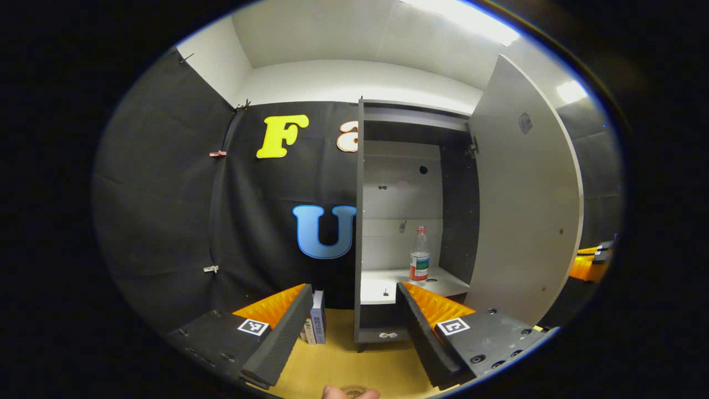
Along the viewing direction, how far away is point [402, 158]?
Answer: Depth: 71.2 centimetres.
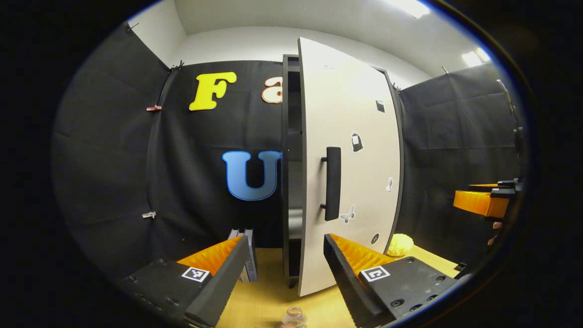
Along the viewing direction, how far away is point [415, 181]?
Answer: Depth: 83.9 centimetres.
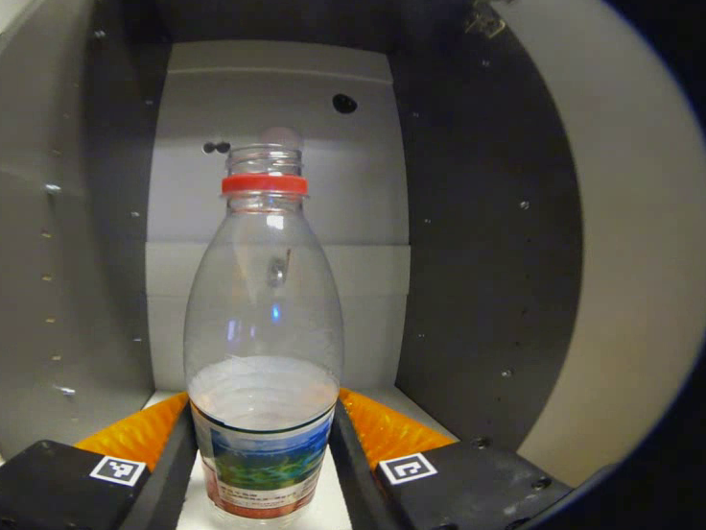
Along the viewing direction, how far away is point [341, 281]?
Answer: Depth: 38.3 centimetres.
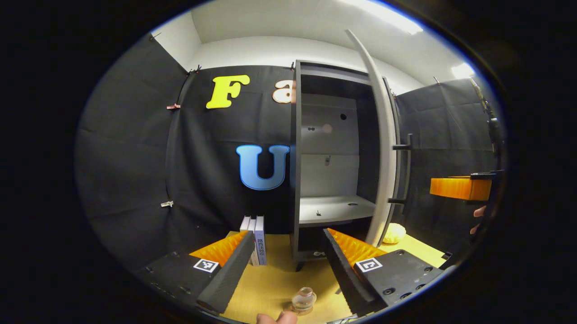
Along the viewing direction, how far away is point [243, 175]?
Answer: Depth: 80.6 centimetres.
